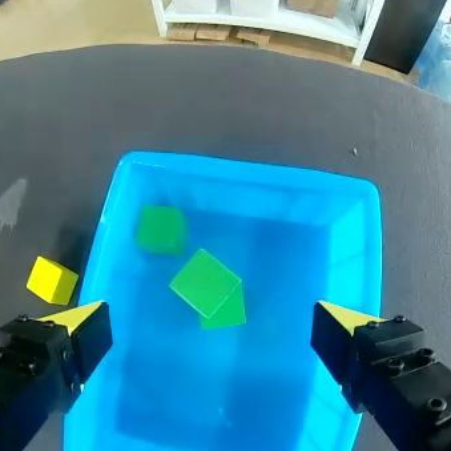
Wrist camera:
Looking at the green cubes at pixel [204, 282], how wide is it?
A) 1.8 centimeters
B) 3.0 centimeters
B
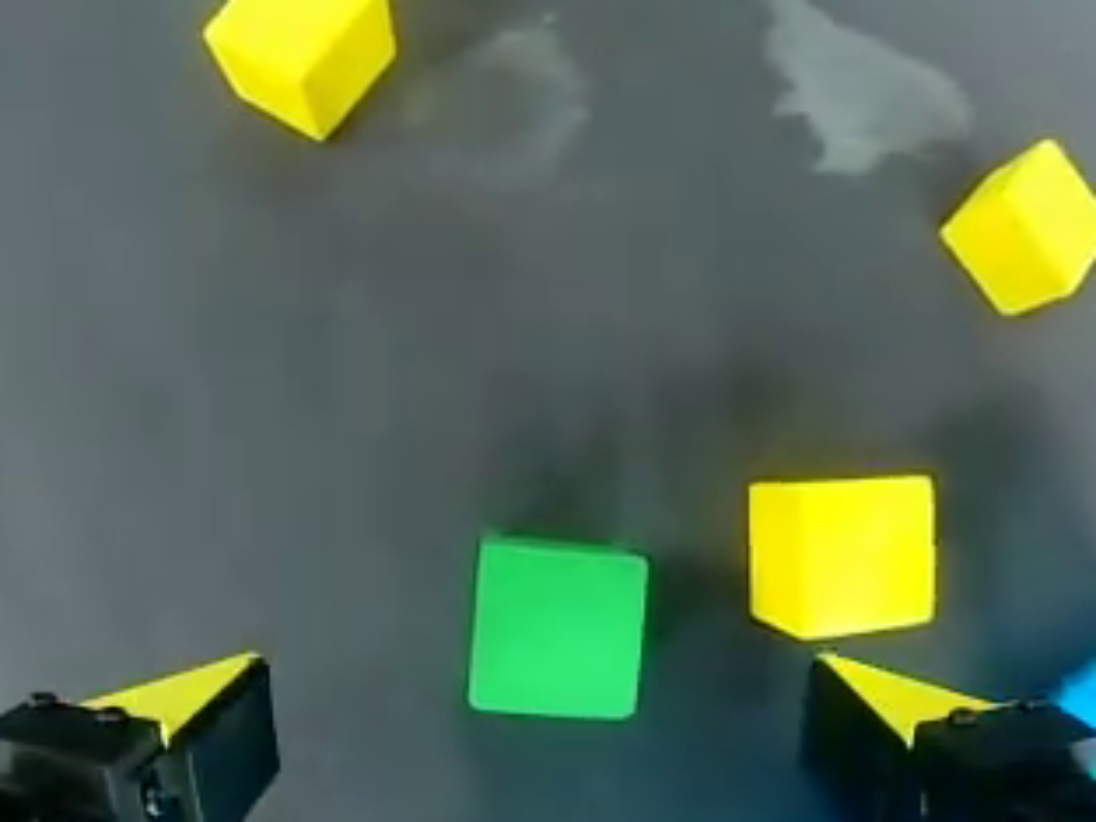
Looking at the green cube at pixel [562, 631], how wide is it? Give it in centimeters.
2.9 centimeters
